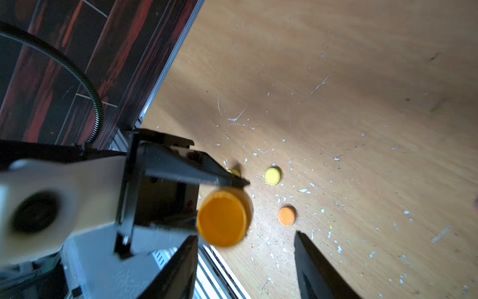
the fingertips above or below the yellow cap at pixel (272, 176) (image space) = below
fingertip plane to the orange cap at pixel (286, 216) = 7 in
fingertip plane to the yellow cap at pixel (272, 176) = 9 in
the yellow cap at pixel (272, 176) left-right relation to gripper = right
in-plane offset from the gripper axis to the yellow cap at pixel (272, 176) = 2 in right, 4 in down
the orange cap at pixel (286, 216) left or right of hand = right
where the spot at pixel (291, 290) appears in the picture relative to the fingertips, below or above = below
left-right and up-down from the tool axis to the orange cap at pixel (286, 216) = 3 in right, 7 in down
